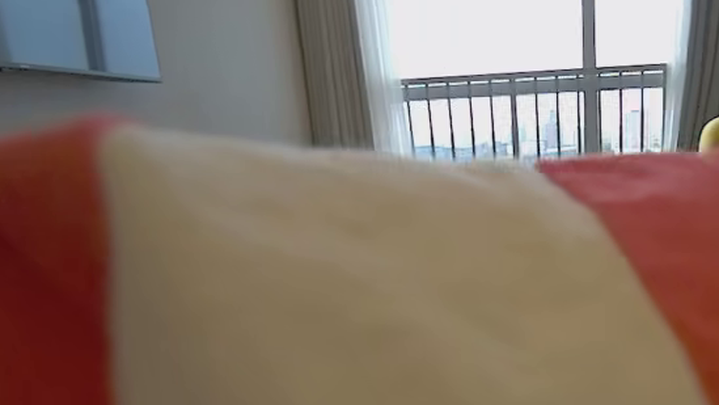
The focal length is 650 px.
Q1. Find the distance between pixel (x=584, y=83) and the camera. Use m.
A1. 3.764 metres

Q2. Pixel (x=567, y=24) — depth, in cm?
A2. 376.6 centimetres

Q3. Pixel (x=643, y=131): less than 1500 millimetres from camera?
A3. nope

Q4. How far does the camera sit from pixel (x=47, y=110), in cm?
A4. 218.1 centimetres

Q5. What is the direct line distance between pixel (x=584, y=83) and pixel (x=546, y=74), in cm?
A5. 23.1 centimetres

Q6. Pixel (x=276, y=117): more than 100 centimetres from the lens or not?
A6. yep

